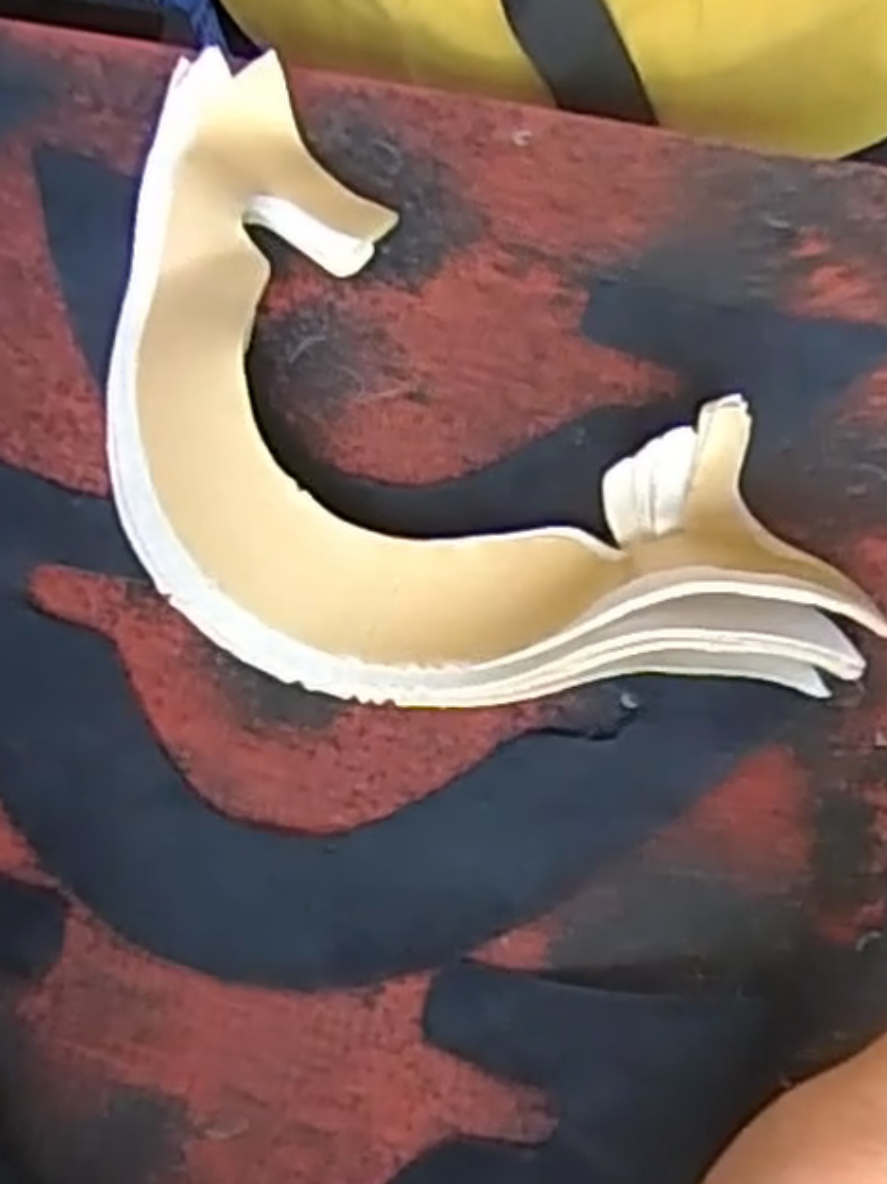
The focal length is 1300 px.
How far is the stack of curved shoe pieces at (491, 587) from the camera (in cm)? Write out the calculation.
Opposite edges: (148, 154), (862, 675)
Actual size ≈ 24.3 cm
Size in the image = √((862 - 148)² + (675 - 154)²) = 884 px
Distance = focal length · actual size / size in the image = 1300 · 24.3 / 884 = 35.7 cm
